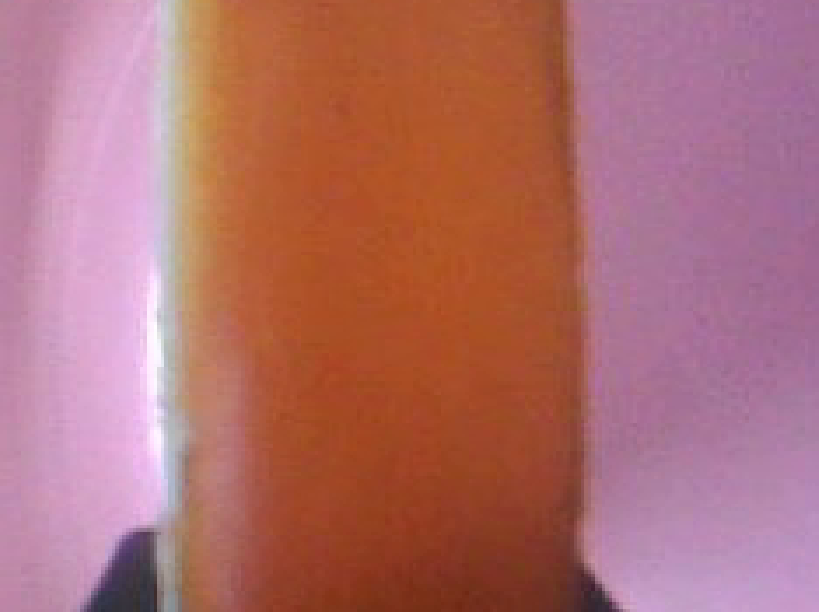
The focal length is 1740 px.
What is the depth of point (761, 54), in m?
0.198
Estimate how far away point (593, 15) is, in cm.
20.5
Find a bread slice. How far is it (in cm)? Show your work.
Pixel: (365, 131)
Edges: (169, 421), (579, 421)
Span in the image = 579 - 169 = 410 px
True span ≈ 1.8 cm
Distance from the camera = focal length * true span / span in the image = 1740 * 1.8 / 410 = 7.6 cm
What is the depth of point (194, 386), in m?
0.076
